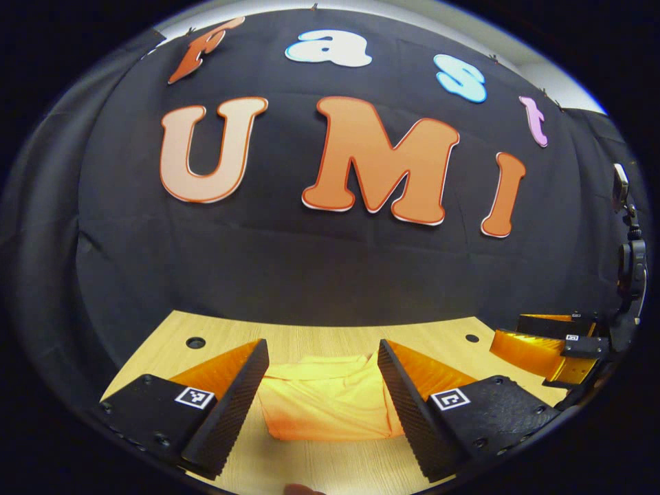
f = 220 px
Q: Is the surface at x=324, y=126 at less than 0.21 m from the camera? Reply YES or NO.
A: NO
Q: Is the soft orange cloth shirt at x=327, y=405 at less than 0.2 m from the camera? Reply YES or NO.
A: NO
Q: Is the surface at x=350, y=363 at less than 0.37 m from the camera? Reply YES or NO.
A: NO
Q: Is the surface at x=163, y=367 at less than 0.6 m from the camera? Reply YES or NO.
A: YES
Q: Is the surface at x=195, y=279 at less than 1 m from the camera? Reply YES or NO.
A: YES
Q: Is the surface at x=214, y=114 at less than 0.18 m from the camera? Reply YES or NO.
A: NO
